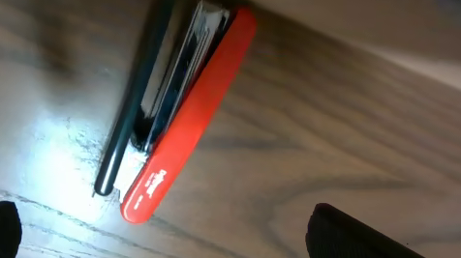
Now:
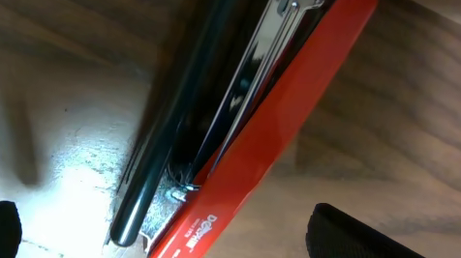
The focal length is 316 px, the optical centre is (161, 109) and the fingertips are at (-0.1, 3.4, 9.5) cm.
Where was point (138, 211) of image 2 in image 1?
[112, 169]
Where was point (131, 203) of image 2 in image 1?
[107, 164]
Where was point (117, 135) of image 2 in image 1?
[98, 121]
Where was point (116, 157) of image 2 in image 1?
[98, 137]
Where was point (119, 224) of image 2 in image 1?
[100, 180]
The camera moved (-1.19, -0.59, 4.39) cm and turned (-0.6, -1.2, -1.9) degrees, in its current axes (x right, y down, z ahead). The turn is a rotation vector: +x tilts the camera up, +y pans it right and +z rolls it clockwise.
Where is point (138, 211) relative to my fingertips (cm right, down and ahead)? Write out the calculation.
Same point in image 1: (112, 169)
Lens distortion: small
Corrected for the turn = (112, 169) rotated by (0.6, 1.2, 1.9) degrees = (117, 164)
Parallax in y = 164 - 211 = -47 px
Pixels from centre = 164 - 109 = 55 px
Depth = (focal length * move down - pixels from centre * move ahead) / parallax = (316 * (-0.59) - 55 * 4.39) / (-47) = (-186.44 - 241.45) / (-47) = -427.89 / (-47) = 9.1 cm
Right of the camera = (x - centre x) * depth / focal length = (138 - 161) * 9.1 / 316 = -0.7 cm
Down from the camera = (y - centre y) * depth / focal length = (211 - 109) * 9.1 / 316 = 2.9 cm
From the fingertips = (right, down, depth) - fingertips = (-0.7, 2.9, 9.1) - (-0.1, 3.4, 9.5) = (-0.6, -0.5, -0.4) cm
Between the fingers? yes
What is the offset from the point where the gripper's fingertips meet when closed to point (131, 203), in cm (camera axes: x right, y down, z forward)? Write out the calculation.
Same point in image 1: (107, 164)
Lens distortion: small
Corrected for the turn = (107, 164) rotated by (0.6, 1.2, 1.9) degrees = (112, 159)
Parallax in y = 159 - 203 = -44 px
Pixels from centre = 159 - 109 = 50 px
Depth = (focal length * move down - pixels from centre * move ahead) / parallax = (316 * (-0.59) - 50 * 4.39) / (-44) = (-186.44 - 219.5) / (-44) = -405.94 / (-44) = 9.2 cm
Right of the camera = (x - centre x) * depth / focal length = (131 - 161) * 9.2 / 316 = -0.9 cm
Down from the camera = (y - centre y) * depth / focal length = (203 - 109) * 9.2 / 316 = 2.7 cm
From the fingertips = (right, down, depth) - fingertips = (-0.9, 2.7, 9.2) - (-0.1, 3.4, 9.5) = (-0.8, -0.7, -0.3) cm
Between the fingers? yes
